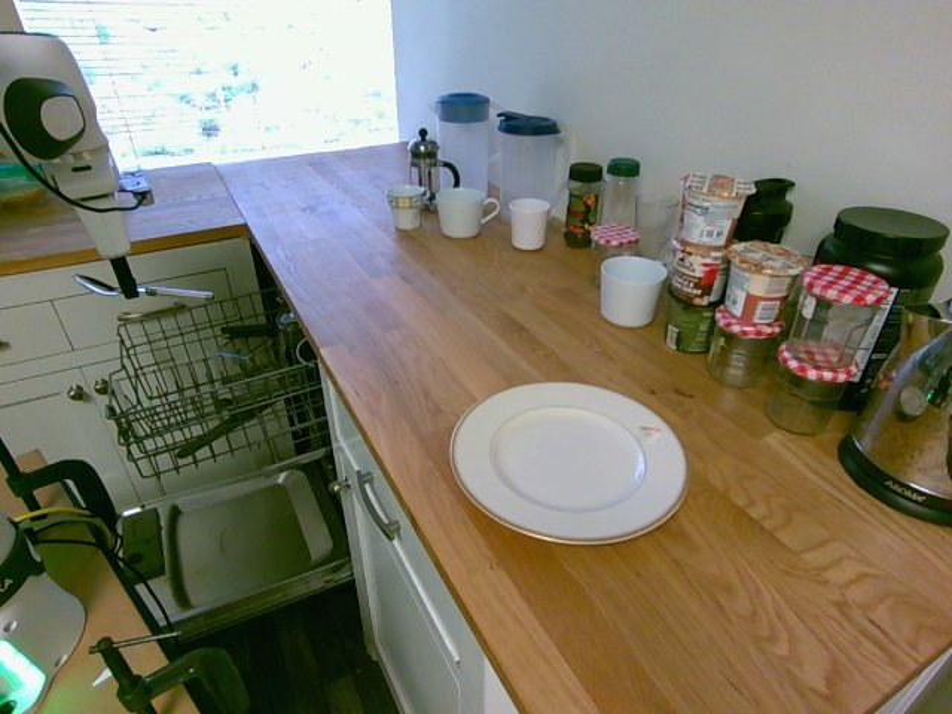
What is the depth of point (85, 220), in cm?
72.0
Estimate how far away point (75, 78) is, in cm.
69.9
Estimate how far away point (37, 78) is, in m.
0.641
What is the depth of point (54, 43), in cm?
67.4
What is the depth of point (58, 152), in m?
0.660
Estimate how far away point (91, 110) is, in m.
0.727
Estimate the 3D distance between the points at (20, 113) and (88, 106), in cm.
12.2
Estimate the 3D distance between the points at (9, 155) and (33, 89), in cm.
7.8
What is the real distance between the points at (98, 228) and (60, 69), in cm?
18.6
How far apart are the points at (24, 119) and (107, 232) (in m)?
0.155
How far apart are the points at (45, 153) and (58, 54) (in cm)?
13.3
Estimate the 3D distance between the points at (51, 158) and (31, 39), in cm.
13.8
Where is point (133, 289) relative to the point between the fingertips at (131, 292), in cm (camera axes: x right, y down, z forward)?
0.8, -0.4, -0.9
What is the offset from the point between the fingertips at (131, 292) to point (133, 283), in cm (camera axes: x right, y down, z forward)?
1.1, -1.2, -1.5
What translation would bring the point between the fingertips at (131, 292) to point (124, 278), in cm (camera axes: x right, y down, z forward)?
0.5, -1.7, -2.6
